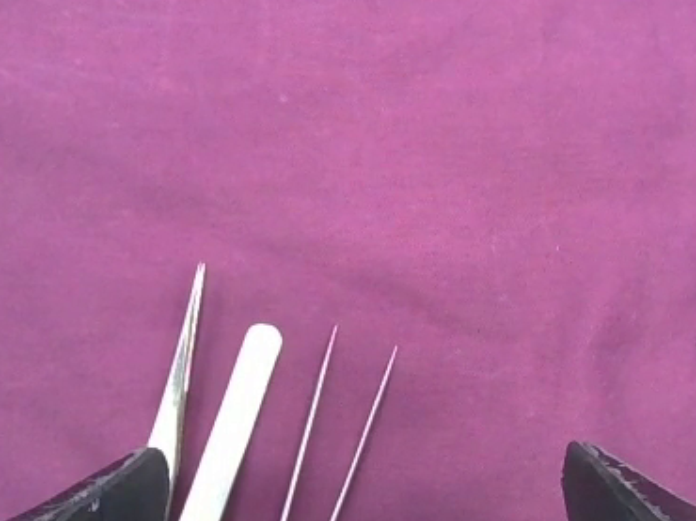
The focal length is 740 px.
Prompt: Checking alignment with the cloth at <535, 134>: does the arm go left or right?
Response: right

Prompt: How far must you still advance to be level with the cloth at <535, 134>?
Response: approximately 4.0in

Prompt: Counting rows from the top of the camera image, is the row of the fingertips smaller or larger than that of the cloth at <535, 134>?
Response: larger

